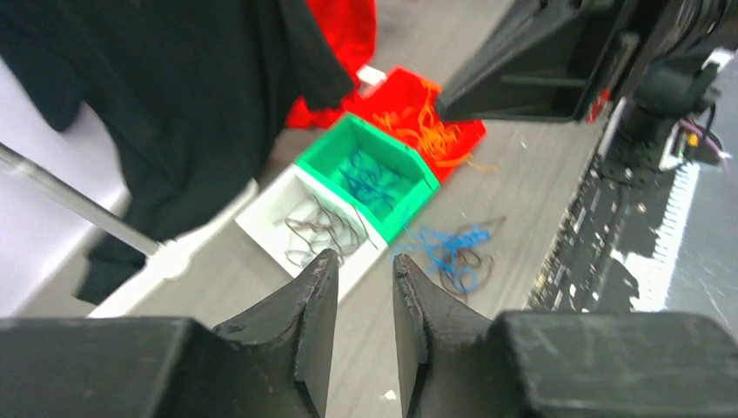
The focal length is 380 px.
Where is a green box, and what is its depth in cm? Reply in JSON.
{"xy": [372, 170], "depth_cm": 62.1}
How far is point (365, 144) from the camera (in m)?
0.614
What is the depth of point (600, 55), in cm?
18.9
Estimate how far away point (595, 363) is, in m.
0.032
